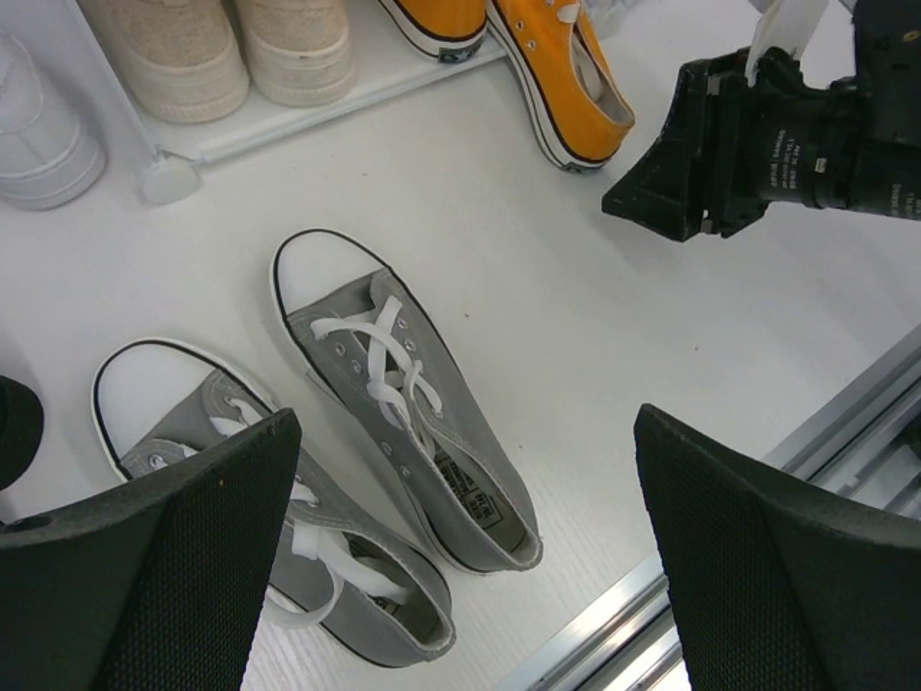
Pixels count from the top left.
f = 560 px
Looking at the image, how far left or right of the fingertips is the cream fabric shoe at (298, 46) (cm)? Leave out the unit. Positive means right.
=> -11.6
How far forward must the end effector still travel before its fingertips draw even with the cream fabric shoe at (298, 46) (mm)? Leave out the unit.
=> 327
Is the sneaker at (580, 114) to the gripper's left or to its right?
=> right
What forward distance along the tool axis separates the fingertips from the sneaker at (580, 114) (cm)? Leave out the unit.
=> 32.1
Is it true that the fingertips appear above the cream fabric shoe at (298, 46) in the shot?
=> no
